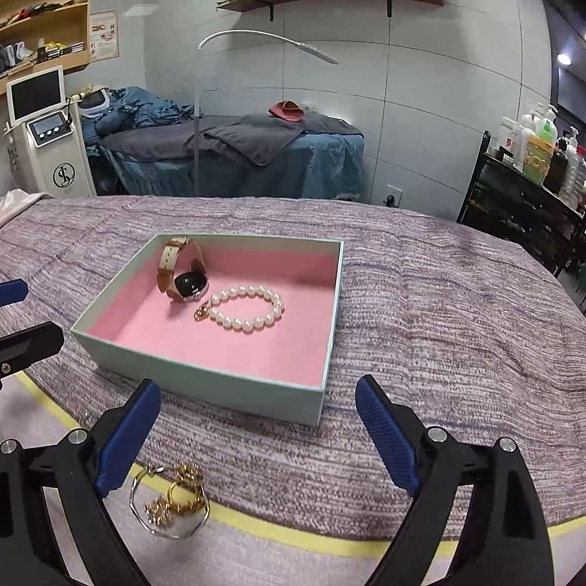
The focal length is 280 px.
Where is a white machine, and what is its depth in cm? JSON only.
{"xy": [47, 153], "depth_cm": 93.1}
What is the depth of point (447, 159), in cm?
85.2
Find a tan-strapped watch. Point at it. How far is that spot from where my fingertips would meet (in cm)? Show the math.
Where the fingertips would meet: pixel (261, 379), depth ≈ 12.9 cm
Tan-strapped watch: pixel (177, 244), depth ≈ 24.3 cm
Forward = object depth - fingertip depth = 24.3 - 12.9 = 11.4 cm
Right of the fingertips ≈ -7.5 cm
Down from the fingertips ≈ -9.0 cm
Straight-line distance = √(forward² + right² + down²) = √(11.4² + (-7.5)² + (-9.0)²) = 16.3 cm
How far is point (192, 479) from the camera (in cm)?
14.6
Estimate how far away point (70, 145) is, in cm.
102.4
